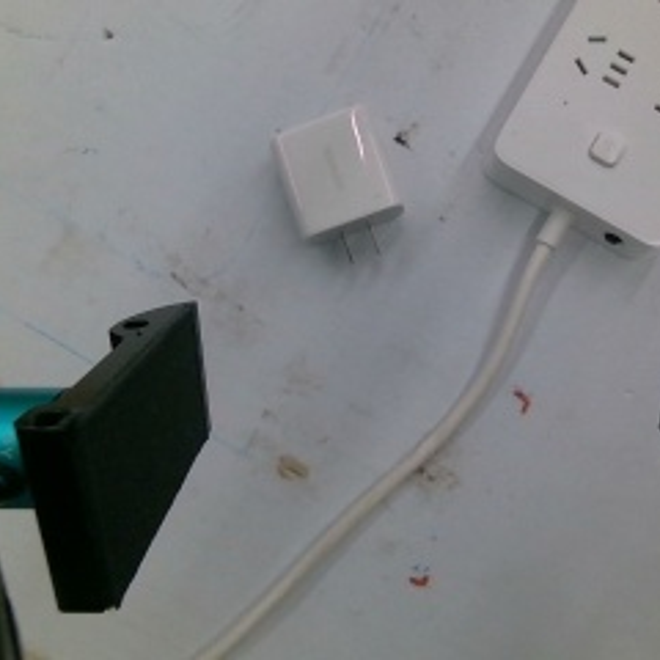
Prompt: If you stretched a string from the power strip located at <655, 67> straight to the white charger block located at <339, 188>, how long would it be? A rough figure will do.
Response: 0.14 m.

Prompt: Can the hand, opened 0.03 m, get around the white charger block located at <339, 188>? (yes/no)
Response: No.

